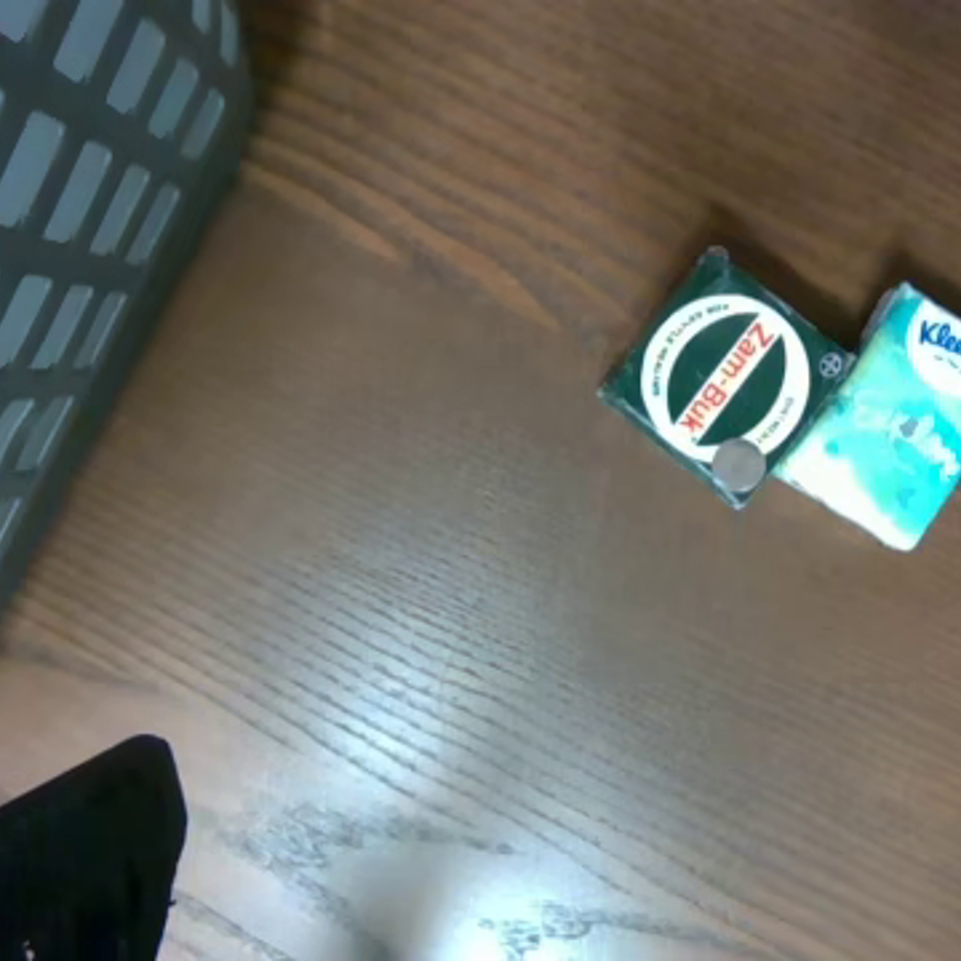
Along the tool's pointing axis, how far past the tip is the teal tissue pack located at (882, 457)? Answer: roughly 18.5 cm
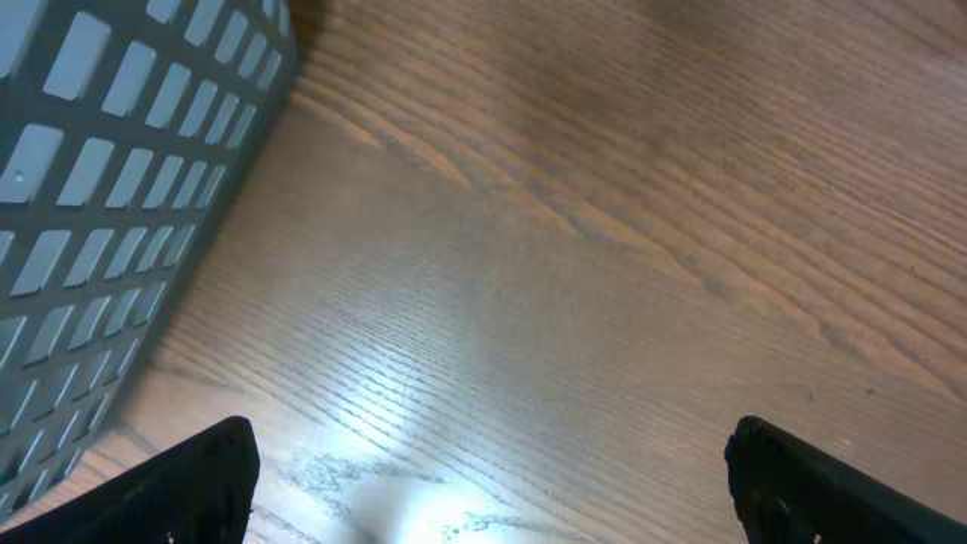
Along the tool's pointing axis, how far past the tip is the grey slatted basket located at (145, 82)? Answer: roughly 11.8 cm
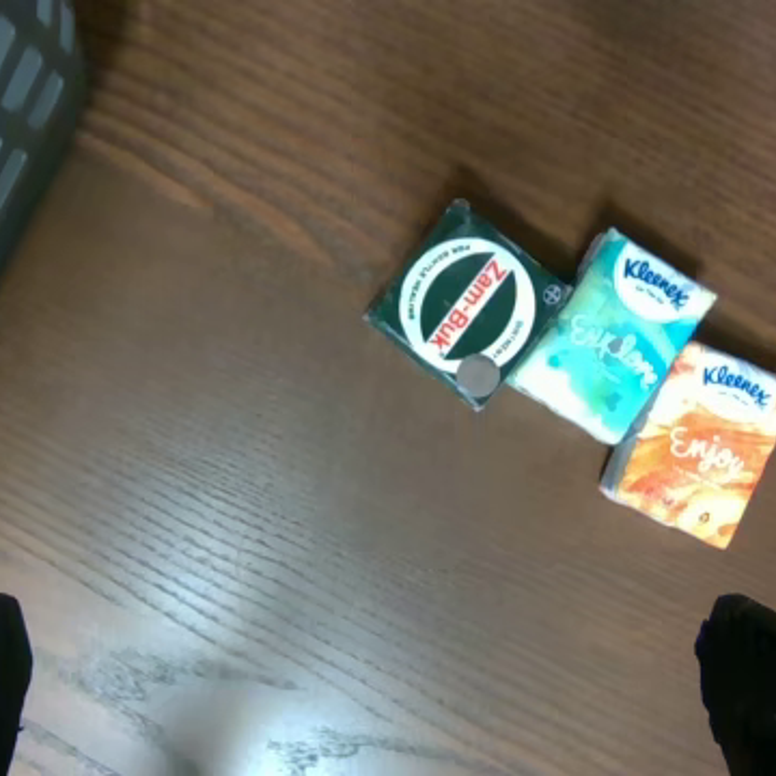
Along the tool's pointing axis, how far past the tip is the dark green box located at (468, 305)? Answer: roughly 20.0 cm
